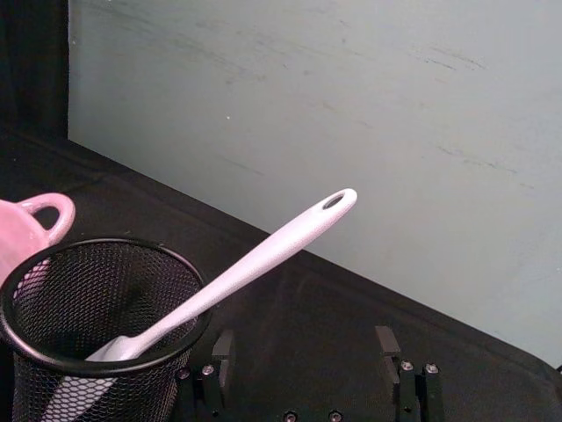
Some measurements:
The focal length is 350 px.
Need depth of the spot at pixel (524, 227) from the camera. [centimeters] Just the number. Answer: 65
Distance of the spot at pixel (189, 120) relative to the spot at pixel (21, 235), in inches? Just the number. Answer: 22
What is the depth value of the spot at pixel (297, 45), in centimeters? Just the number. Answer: 65
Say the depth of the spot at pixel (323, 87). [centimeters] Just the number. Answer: 66
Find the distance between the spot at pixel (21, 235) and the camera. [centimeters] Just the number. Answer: 25
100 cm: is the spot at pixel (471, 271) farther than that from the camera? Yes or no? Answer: No.
